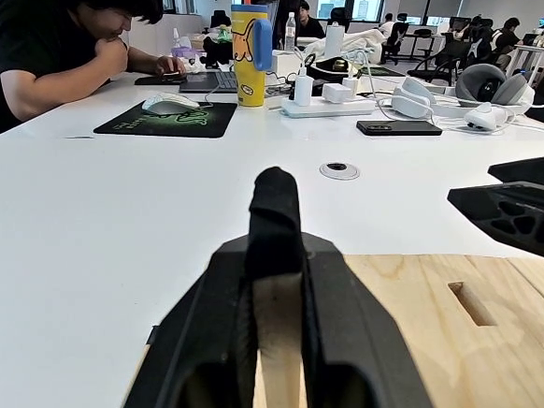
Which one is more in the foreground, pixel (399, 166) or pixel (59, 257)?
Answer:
Pixel (59, 257) is nearer.
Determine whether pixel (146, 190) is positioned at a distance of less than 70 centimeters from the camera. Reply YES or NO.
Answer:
YES
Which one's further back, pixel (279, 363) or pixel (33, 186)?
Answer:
It's pixel (33, 186).
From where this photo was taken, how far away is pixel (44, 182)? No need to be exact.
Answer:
I'd say 36 centimeters.
